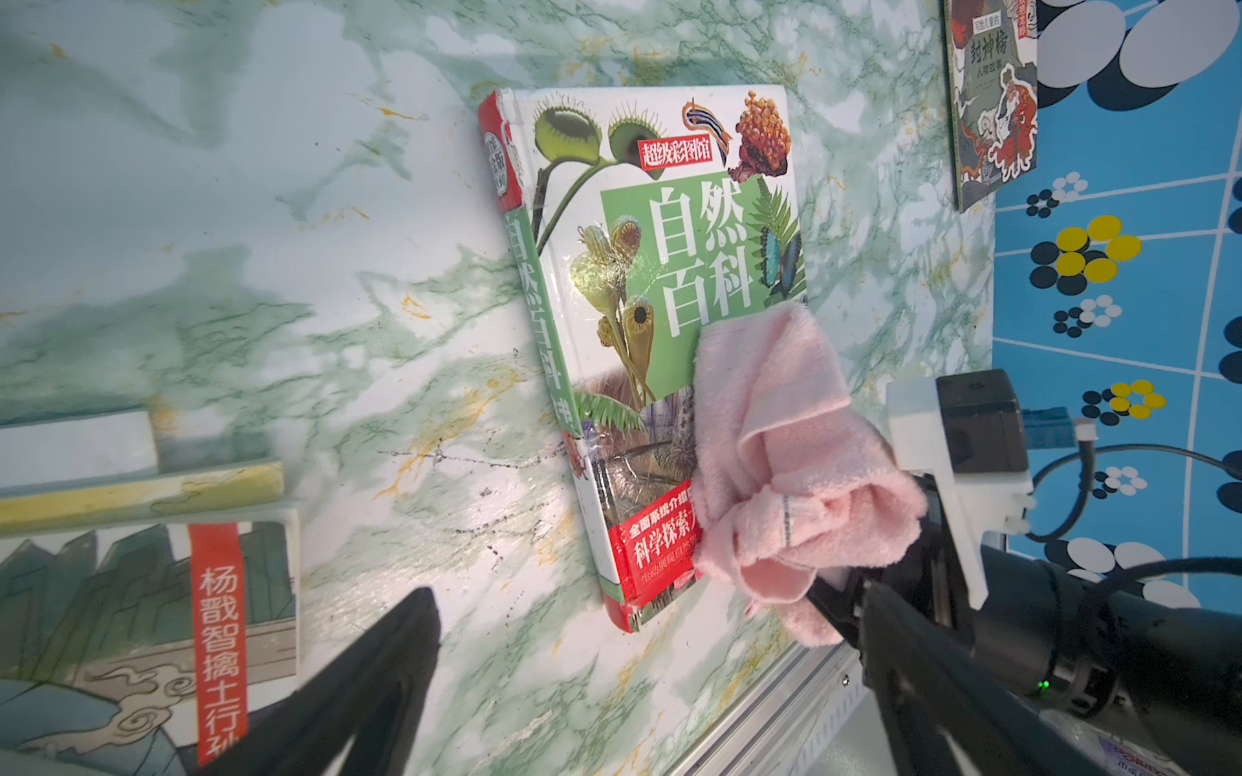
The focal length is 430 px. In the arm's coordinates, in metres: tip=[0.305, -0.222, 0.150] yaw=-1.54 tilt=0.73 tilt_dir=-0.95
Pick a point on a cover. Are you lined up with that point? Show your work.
Cover: pixel (149, 621)
Where the gripper would land, going straight down: (471, 460)
Offset right in the picture ≈ -0.100 m
Offset up in the picture ≈ -0.023 m
Picture right, in the arm's axes = (cos(yaw), sin(yaw)) = (cos(-1.54), sin(-1.54)) = (0.031, -1.000)
Picture up, in the arm's axes = (-sin(yaw), cos(yaw)) = (1.000, 0.031)
Move = offset right · picture right + offset up · picture up = -0.100 · (0.031, -1.000) + (-0.023) · (1.000, 0.031) = (-0.026, 0.099) m
Target = tip + move = (0.305, -0.222) + (-0.026, 0.099) = (0.279, -0.123) m
Distance to move = √((-0.026)² + 0.099²) = 0.102 m
Lined up (within 0.02 m)? 0.102 ≥ 0.02, so no
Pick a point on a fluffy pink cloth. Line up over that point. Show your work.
Fluffy pink cloth: pixel (804, 499)
Where the gripper would land, going straight down: (471, 460)
Offset right in the picture ≈ 0.122 m
Offset up in the picture ≈ -0.017 m
Picture right, in the arm's axes = (cos(yaw), sin(yaw)) = (cos(-1.54), sin(-1.54)) = (0.031, -1.000)
Picture up, in the arm's axes = (-sin(yaw), cos(yaw)) = (1.000, 0.031)
Move = offset right · picture right + offset up · picture up = 0.122 · (0.031, -1.000) + (-0.017) · (1.000, 0.031) = (-0.013, -0.123) m
Target = tip + move = (0.305, -0.222) + (-0.013, -0.123) = (0.292, -0.345) m
Distance to move = √((-0.013)² + (-0.123)²) = 0.124 m
Lined up before moving (within 0.02 m)? 0.124 ≥ 0.02, so no
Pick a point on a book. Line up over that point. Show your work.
Book: pixel (649, 192)
Where the gripper would land, going straight down: (471, 460)
Offset right in the picture ≈ 0.084 m
Offset up in the picture ≈ 0.120 m
Picture right, in the arm's axes = (cos(yaw), sin(yaw)) = (cos(-1.54), sin(-1.54)) = (0.031, -1.000)
Picture up, in the arm's axes = (-sin(yaw), cos(yaw)) = (1.000, 0.031)
Move = offset right · picture right + offset up · picture up = 0.084 · (0.031, -1.000) + 0.120 · (1.000, 0.031) = (0.123, -0.080) m
Target = tip + move = (0.305, -0.222) + (0.123, -0.080) = (0.428, -0.302) m
Distance to move = √(0.123² + (-0.080)²) = 0.147 m
Lined up before moving (within 0.02 m)? 0.147 ≥ 0.02, so no
